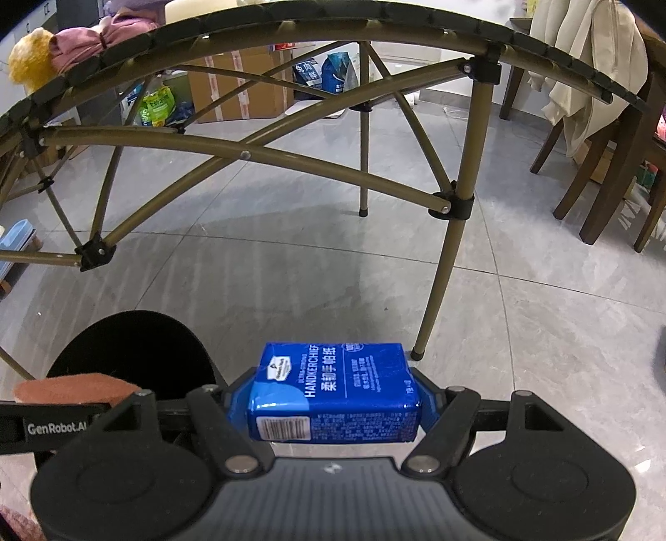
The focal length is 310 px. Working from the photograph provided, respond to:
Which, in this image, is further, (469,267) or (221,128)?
(221,128)

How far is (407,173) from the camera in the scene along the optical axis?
95.9 centimetres

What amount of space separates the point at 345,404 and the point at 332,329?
0.468 m

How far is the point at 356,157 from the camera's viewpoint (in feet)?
3.417

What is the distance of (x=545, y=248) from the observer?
2.393 feet

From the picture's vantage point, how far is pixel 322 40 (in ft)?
0.537

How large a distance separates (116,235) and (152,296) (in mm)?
426

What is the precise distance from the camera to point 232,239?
74.7 centimetres

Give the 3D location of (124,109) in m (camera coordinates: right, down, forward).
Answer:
(-1.391, -1.266, 1.396)

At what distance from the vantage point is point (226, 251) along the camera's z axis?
0.720m

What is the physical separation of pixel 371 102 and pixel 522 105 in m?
1.757

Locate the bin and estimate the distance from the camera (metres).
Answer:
[137, 346], 0.282 metres

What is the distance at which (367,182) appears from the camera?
0.835 feet

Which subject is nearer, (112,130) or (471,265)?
(112,130)

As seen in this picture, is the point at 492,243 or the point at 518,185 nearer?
the point at 492,243

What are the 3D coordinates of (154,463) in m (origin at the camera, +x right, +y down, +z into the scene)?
(-0.038, 0.034, 0.050)

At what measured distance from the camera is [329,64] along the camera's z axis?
1415 mm

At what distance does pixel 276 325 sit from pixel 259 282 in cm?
12.2
